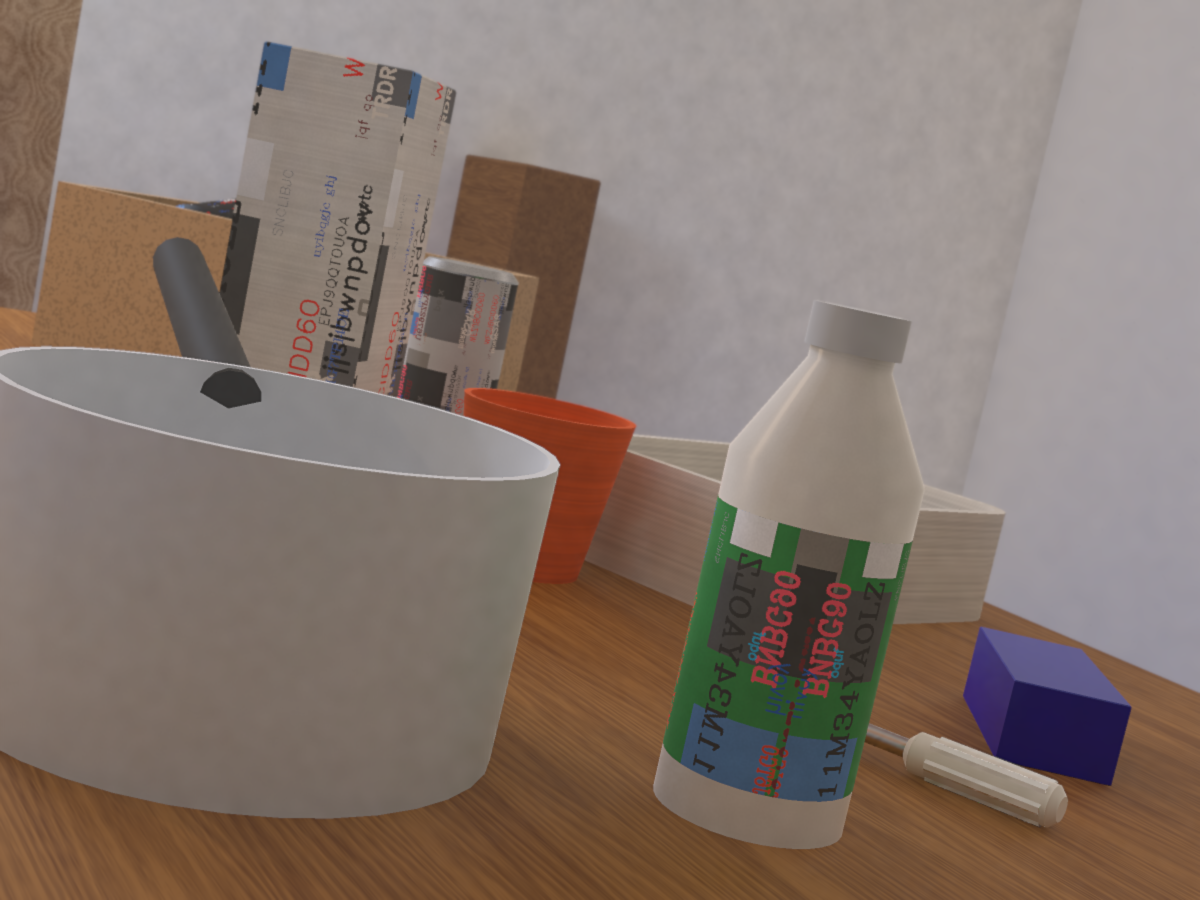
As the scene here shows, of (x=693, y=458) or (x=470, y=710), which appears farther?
(x=693, y=458)

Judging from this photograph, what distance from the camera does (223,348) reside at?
1.913 ft

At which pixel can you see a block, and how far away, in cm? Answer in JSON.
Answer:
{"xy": [1045, 706], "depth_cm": 62.6}

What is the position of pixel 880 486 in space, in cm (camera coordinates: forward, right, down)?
(47.3, 8.1, 1.1)

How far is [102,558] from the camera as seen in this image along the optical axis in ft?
1.36

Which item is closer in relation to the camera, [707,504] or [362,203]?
[362,203]

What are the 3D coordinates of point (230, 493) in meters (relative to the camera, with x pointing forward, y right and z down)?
(0.410, -0.092, 0.011)

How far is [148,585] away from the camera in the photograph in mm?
414

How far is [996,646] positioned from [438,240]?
8.895ft

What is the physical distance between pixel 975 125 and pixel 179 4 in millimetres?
1863

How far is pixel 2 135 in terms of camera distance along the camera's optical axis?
2167 millimetres

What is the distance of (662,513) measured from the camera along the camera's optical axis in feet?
2.65

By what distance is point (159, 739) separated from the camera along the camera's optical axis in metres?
0.42

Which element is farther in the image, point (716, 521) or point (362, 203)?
point (362, 203)

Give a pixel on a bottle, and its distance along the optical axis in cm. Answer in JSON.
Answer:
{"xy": [797, 595], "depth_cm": 47.5}

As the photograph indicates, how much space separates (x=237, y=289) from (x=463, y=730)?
1.085 feet

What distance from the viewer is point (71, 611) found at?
0.42m

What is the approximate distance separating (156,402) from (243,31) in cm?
264.7

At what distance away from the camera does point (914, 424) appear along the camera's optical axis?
3.96 meters
